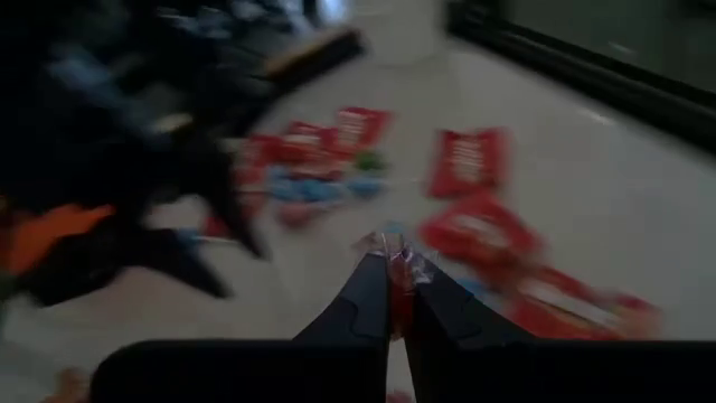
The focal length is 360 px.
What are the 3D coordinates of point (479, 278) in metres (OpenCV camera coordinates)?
(0.089, 0.056, 0.274)

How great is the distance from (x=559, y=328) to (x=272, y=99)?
20.51 inches

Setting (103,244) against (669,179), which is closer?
(103,244)

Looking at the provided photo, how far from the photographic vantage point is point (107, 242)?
220 millimetres

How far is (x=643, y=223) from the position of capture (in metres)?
0.27

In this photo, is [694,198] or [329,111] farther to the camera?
[329,111]

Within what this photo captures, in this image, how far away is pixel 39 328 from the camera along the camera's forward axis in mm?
427

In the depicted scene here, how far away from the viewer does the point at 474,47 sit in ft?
1.63

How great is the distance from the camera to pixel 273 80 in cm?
62.1

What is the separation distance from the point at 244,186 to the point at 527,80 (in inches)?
14.41

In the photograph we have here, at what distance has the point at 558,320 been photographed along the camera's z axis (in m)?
0.23

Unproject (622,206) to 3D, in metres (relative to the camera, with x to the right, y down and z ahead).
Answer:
(0.203, 0.002, 0.281)

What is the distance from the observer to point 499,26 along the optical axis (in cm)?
48.6

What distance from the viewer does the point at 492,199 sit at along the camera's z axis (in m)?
0.32

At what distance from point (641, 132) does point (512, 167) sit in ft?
0.36

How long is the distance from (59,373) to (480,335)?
1.555ft
